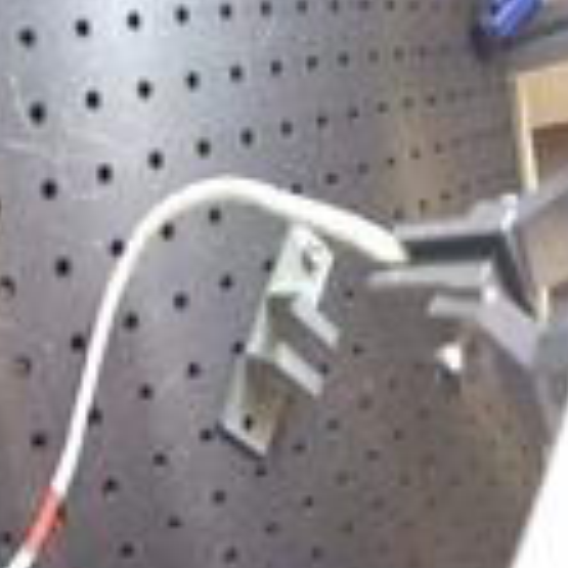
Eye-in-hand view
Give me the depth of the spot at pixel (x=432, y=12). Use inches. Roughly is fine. 14 in
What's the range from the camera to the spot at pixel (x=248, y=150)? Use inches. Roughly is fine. 10 in
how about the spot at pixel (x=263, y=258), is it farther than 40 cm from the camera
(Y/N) N
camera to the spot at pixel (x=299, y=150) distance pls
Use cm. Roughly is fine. 28 cm
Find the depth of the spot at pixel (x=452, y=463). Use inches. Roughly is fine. 14 in
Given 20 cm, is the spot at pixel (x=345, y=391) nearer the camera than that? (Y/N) N
